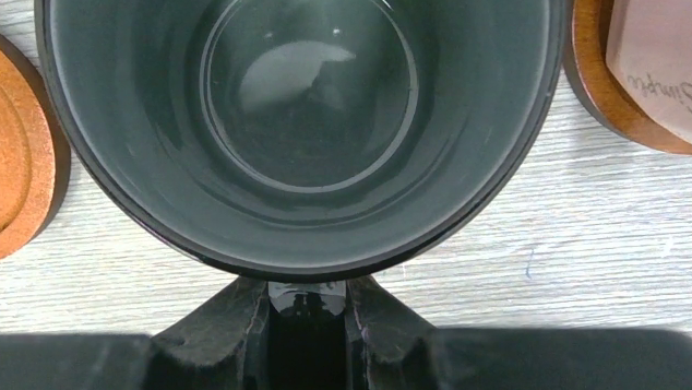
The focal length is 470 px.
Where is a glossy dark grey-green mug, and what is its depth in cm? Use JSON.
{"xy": [299, 74], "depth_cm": 15.1}
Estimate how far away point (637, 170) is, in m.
0.194
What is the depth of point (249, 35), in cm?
14.3
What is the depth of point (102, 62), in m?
0.094
